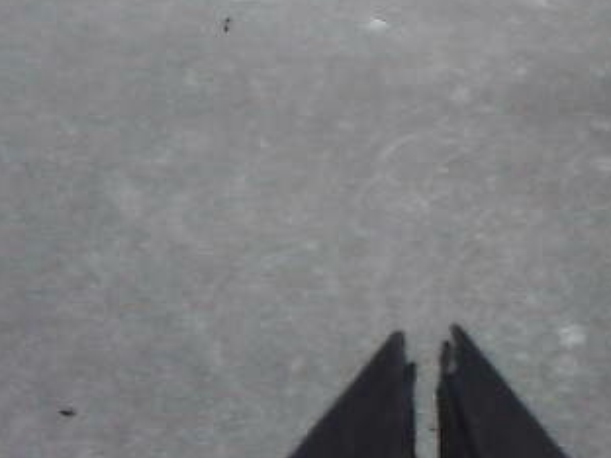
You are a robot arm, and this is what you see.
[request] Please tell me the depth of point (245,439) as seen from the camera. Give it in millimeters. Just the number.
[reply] 256
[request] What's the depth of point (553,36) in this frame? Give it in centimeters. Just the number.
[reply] 46.1
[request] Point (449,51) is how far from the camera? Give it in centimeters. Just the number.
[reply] 44.3
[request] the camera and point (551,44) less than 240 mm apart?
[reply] No
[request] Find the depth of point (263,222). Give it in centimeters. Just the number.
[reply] 33.1
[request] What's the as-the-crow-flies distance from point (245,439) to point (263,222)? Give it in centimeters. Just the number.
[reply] 9.6
